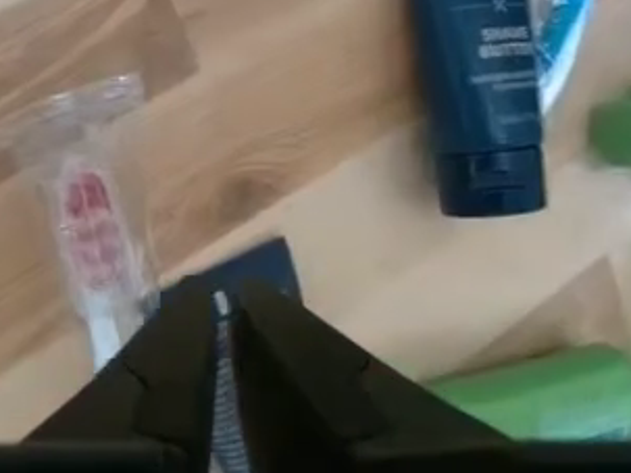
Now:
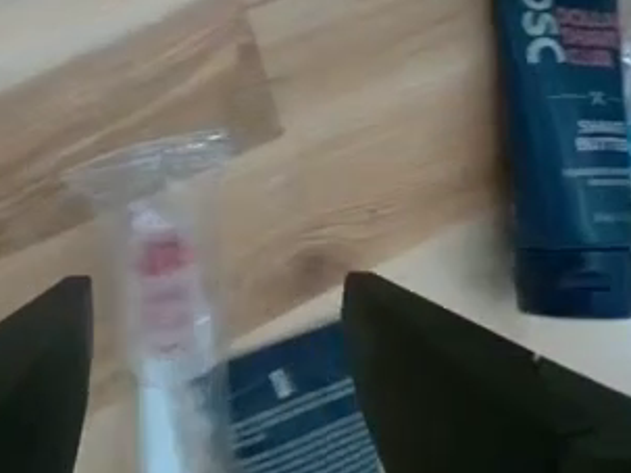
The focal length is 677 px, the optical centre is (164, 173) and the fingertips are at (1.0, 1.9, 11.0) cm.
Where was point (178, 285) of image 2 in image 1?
[104, 223]
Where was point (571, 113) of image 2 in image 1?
[475, 22]
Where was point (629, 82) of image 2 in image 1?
out of view
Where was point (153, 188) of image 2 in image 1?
[72, 136]
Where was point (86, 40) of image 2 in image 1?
out of view
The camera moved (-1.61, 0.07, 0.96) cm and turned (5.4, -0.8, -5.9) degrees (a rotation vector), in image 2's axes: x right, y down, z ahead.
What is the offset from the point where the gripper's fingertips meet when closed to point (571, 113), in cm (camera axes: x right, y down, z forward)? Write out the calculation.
Same point in image 1: (475, 22)
Lens distortion: small
Without the rotation = (475, 22) rotated by (-5.4, 0.8, 5.9) degrees = (493, 120)
Disparity in x = 493 - 571 = -78 px
Pixels from centre = 493 - 164 = 329 px
Depth = (focal length * move right - pixels from centre * move ahead) / disparity = (677 * (-1.61) - 329 * 0.96) / (-78) = (-1089.97 - 315.84) / (-78) = -1405.81 / (-78) = 18.0 cm
Right of the camera = (x - centre x) * depth / focal length = (571 - 164) * 18.0 / 677 = 10.8 cm
Down from the camera = (y - centre y) * depth / focal length = (113 - 173) * 18.0 / 677 = -1.6 cm
From the fingertips = (right, down, depth) - fingertips = (10.8, -1.6, 18.0) - (1.0, 1.9, 11.0) = (9.8, -3.5, 7.0) cm
If I closed now, would that point be between the fingertips? no
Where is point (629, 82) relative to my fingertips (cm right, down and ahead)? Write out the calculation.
Same point in image 1: out of view, so can't triangulate
Estimated depth ≈ 19.6 cm
Right of the camera ≈ 13.6 cm
Down from the camera ≈ -2.7 cm
From the fingertips = (right, down, depth) - fingertips = (13.6, -2.7, 19.6) - (1.0, 1.9, 11.0) = (12.6, -4.6, 8.6) cm
If I closed now, would that point be between the fingertips? no
